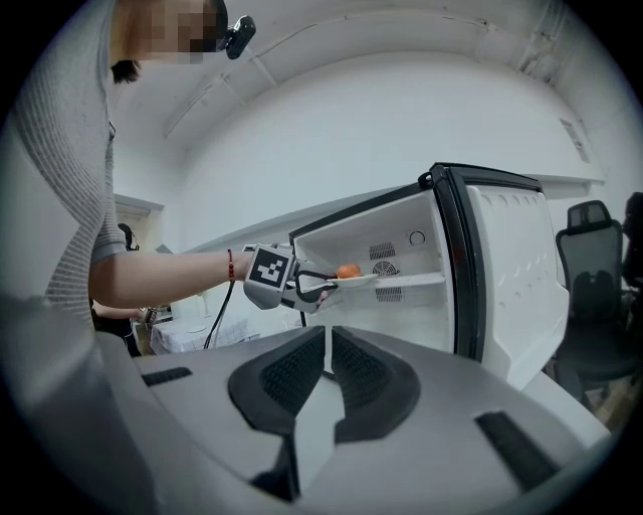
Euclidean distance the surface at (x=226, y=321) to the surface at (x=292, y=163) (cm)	131.7
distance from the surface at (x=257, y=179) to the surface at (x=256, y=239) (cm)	48.6
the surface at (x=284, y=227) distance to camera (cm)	110.2
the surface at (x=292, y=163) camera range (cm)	97.4
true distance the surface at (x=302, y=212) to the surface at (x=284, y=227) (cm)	20.8
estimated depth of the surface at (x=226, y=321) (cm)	104.8
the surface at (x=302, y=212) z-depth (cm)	98.3
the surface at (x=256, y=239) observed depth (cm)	118.8
